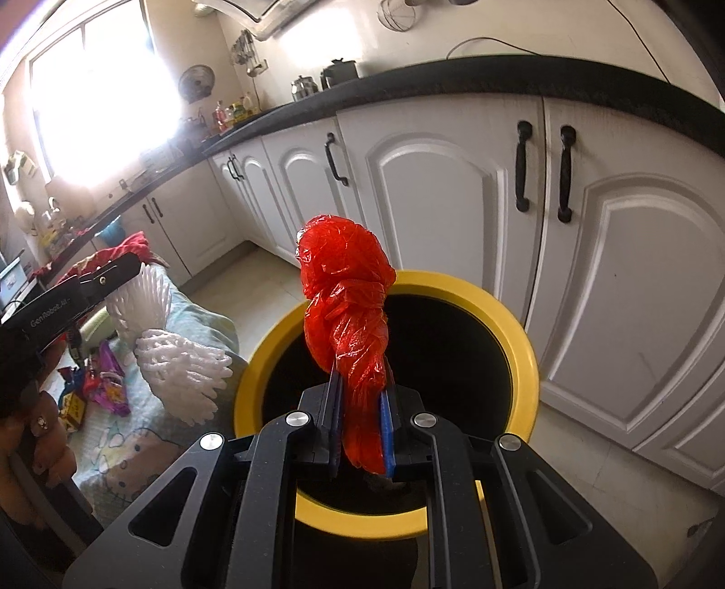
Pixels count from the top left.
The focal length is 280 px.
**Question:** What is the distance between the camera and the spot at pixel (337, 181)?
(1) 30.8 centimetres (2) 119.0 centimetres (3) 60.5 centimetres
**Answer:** 3

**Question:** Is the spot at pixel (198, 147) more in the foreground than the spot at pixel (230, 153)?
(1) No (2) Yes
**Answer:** 1

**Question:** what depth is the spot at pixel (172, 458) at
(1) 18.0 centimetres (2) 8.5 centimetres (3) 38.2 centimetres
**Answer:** 1

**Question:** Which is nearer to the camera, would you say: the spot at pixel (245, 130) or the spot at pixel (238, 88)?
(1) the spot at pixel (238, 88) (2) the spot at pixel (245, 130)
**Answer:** 2

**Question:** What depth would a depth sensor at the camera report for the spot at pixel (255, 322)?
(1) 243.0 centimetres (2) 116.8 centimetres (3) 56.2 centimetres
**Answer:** 2

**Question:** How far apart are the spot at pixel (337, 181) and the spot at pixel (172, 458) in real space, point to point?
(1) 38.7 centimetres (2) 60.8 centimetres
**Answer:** 2

